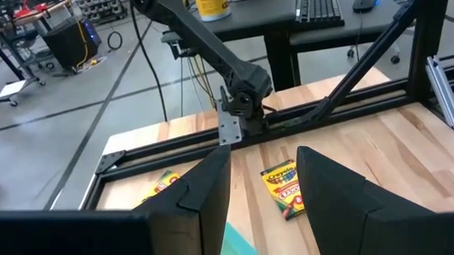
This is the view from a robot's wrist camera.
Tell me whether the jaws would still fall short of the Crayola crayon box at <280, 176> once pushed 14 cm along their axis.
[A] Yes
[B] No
[A]
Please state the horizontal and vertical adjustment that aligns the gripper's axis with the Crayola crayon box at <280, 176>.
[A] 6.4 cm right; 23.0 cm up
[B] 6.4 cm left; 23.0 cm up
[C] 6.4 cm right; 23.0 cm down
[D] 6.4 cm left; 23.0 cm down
[C]
